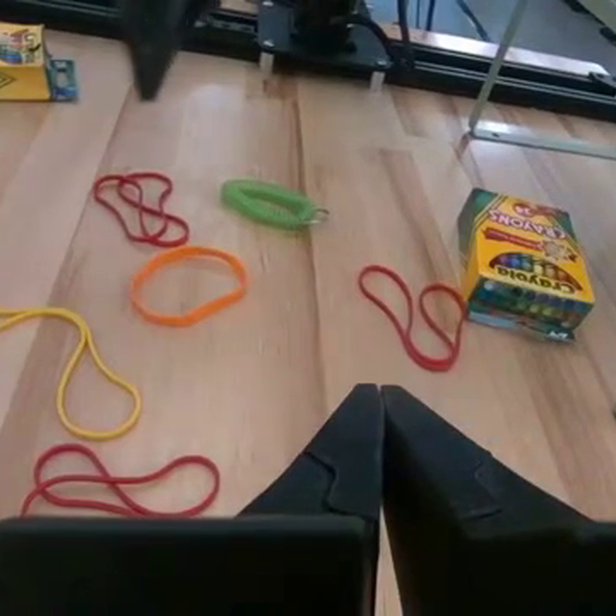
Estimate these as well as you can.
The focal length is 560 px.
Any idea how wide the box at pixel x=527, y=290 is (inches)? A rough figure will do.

3in

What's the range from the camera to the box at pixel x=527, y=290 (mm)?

325mm

